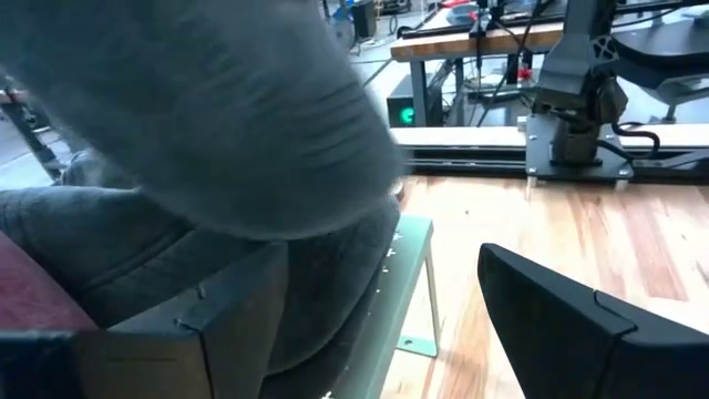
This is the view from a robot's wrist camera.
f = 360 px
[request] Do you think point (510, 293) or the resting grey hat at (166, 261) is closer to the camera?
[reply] Point (510, 293)
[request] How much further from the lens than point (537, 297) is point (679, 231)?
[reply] Roughly 31.9 cm
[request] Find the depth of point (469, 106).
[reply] Roughly 262.7 cm
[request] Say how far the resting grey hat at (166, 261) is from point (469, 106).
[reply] Roughly 274.0 cm
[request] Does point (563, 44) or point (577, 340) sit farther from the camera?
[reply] Point (563, 44)
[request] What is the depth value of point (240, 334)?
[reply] Roughly 6.7 cm
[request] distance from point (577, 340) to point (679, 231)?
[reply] Roughly 46.0 cm
